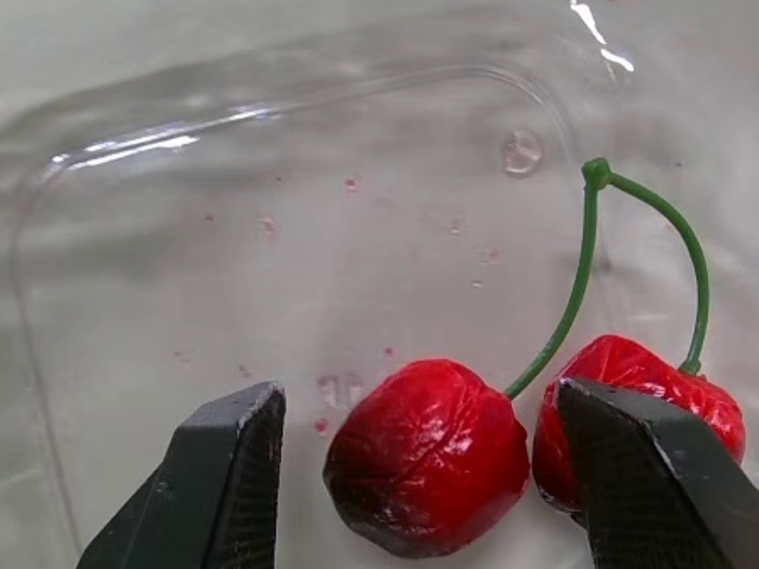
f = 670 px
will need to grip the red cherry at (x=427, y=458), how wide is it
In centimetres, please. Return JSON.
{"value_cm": 3.2}
